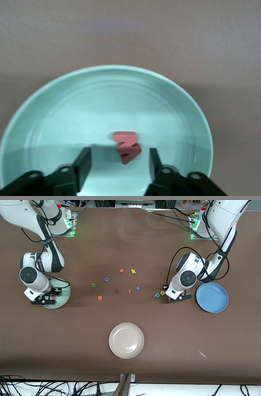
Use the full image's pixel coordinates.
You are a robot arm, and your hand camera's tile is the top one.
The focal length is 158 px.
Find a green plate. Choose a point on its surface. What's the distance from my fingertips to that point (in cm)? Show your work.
Where the fingertips would meet: pixel (121, 156), depth ≈ 16.4 cm
Green plate: pixel (179, 106), depth ≈ 15.6 cm
Forward = object depth − fingertip depth = 15.6 − 16.4 = -0.8 cm
Right of the fingertips ≈ 5.8 cm
Down from the fingertips ≈ -5.2 cm
Straight-line distance = √(forward² + right² + down²) = √((-0.8)² + 5.8² + (-5.2)²) = 7.8 cm
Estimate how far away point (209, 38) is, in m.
0.16
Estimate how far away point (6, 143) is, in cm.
12.9
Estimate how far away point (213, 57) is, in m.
0.17
